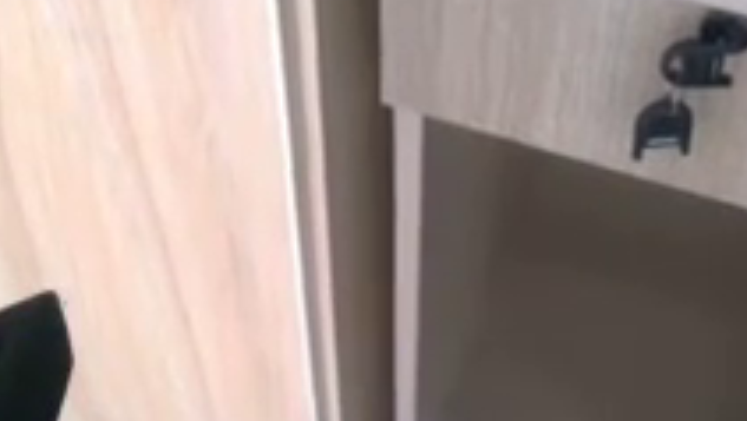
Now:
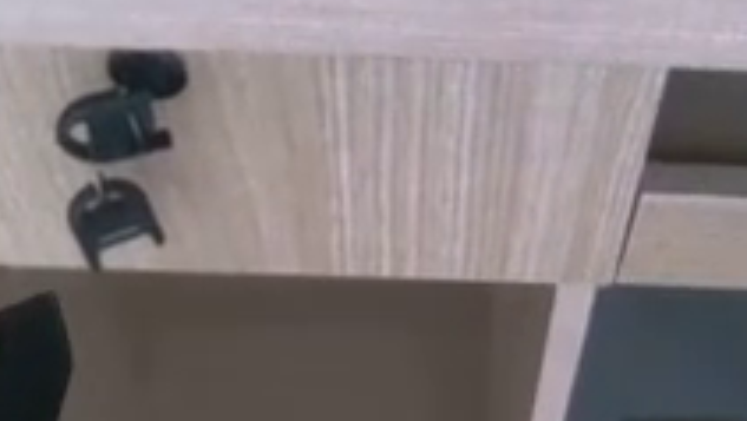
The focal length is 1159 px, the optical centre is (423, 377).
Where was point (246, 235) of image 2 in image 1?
[731, 167]
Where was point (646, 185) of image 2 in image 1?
out of view
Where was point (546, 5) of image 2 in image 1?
out of view
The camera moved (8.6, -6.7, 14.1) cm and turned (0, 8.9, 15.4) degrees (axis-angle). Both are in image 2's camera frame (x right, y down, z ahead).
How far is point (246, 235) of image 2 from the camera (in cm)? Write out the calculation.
In image 1: (731, 167)
Lens distortion: small
Corrected for the turn = (731, 167) rotated by (0, -8.9, -15.4) degrees = (482, 123)
Shift in x = 482 - 246 = 236 px
Pixels from centre = 482 - 423 = 59 px
Depth = (focal length × move right - pixels from centre × move ahead) / shift = (1159 × 8.6 - 59 × 14.1) / 236 = (9967.4 - 831.9) / 236 = 9135.5 / 236 = 38.7 cm
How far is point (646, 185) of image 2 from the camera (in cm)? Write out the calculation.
In image 1: out of view, so can't triangulate
Depth by eye ≈ 38.4 cm
